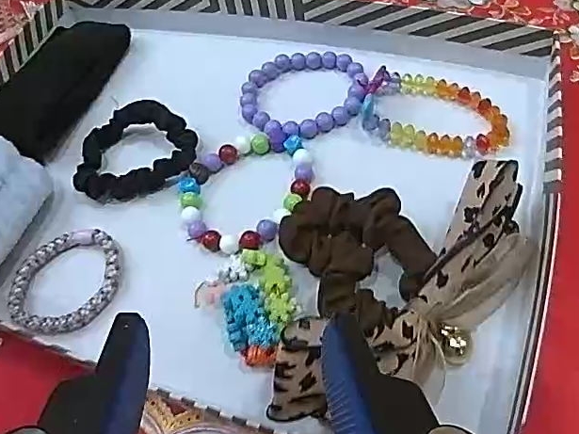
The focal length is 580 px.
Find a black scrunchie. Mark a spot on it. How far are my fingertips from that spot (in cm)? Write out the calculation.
Where the fingertips would meet: pixel (229, 343), depth ≈ 12.9 cm
Black scrunchie: pixel (144, 181), depth ≈ 29.8 cm
Forward = object depth - fingertip depth = 29.8 - 12.9 = 16.9 cm
Right of the fingertips ≈ -4.3 cm
Down from the fingertips ≈ -3.8 cm
Total distance = sqrt(forward^2 + right^2 + down^2) = sqrt(16.9^2 + (-4.3)^2 + (-3.8)^2) = 17.8 cm
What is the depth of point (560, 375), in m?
0.202
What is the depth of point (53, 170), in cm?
33.2
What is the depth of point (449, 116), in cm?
28.8
